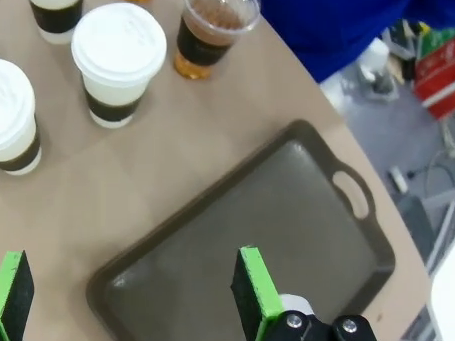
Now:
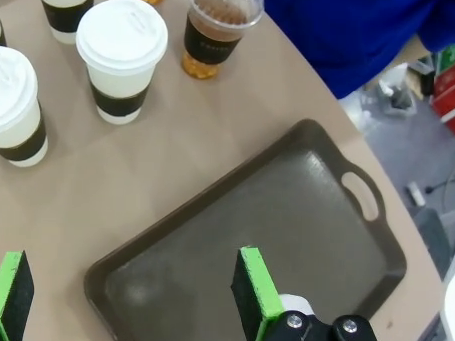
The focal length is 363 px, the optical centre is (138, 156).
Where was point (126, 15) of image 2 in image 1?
[124, 23]
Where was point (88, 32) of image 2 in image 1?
[85, 42]
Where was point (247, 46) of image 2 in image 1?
[238, 44]
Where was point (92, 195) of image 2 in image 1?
[89, 202]
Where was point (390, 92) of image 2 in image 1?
[372, 78]
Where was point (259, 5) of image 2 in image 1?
[256, 9]
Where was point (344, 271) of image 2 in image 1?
[336, 267]
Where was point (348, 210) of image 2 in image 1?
[339, 208]
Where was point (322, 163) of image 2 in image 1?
[314, 163]
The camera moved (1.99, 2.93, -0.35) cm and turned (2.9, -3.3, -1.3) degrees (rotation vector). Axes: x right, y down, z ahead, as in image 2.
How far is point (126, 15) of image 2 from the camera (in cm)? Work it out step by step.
In image 1: (124, 23)
Lens distortion: too large to triangulate
Depth ≈ 33.7 cm
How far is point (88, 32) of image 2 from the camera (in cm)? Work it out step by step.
In image 1: (85, 42)
Lens distortion: too large to triangulate
Depth ≈ 33.2 cm
